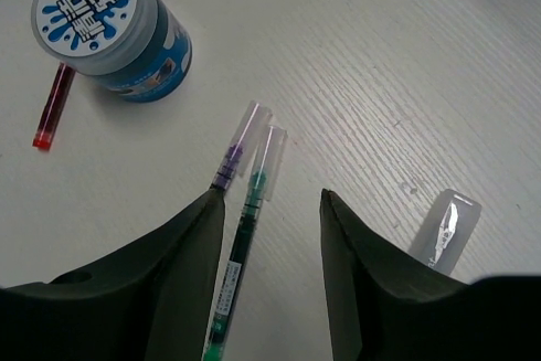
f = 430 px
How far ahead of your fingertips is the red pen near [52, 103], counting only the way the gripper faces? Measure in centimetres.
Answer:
Depth-wise, along the approach, the red pen near [52, 103] lies in front of the fingers by 12.6 cm.
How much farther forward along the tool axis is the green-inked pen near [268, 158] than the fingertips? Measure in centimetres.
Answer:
In the pointing direction, the distance still to close between the jaws and the green-inked pen near [268, 158] is 8.2 cm.
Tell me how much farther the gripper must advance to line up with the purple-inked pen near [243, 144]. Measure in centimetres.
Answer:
The forward offset of the purple-inked pen near [243, 144] from the gripper's fingertips along the tool axis is 9.1 cm.
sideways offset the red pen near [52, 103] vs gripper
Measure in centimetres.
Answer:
Measured left/right from the fingertips, the red pen near [52, 103] sits 15.4 cm left.
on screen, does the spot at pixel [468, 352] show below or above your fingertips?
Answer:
In the frame, the spot at pixel [468, 352] is below the fingertips.
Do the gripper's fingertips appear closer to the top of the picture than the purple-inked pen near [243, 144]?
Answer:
No.
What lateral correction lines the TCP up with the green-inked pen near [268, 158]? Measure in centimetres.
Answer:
The lateral offset of the green-inked pen near [268, 158] from the gripper fingertips is 0.7 cm left.
